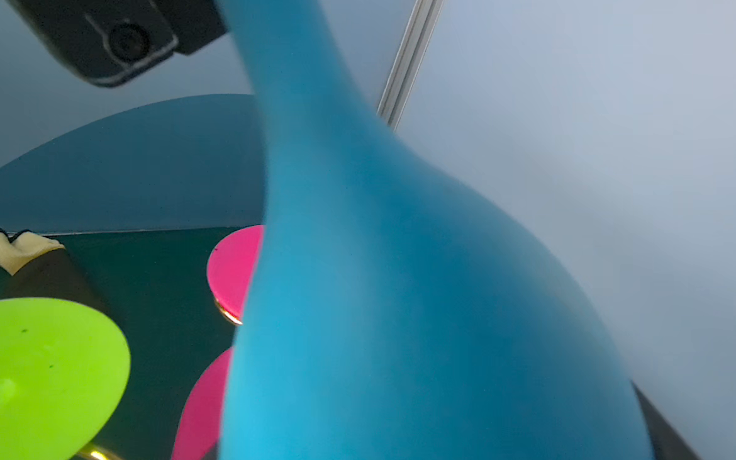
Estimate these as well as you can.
Please estimate how far the spot at pixel (411, 6) lies from the spot at pixel (697, 111). Report lengths in inches.
=> 19.3 in
Based on this photo, what's the distance between the spot at pixel (20, 114) and the spot at pixel (145, 213) (inches)?
=> 8.2 in
How far is the spot at pixel (373, 71) from me, looking through this camera (inches)?
=> 29.4 in
What distance is the spot at pixel (145, 213) from the camera at (inches)?
=> 29.8 in
The spot at pixel (411, 6) or the spot at pixel (697, 111), which one's closer?
=> the spot at pixel (697, 111)
depth from camera for the spot at pixel (75, 265)
Report lengths in inches.
=> 23.4 in
What depth does the camera see the spot at pixel (411, 112) at (inches)?
=> 30.2 in
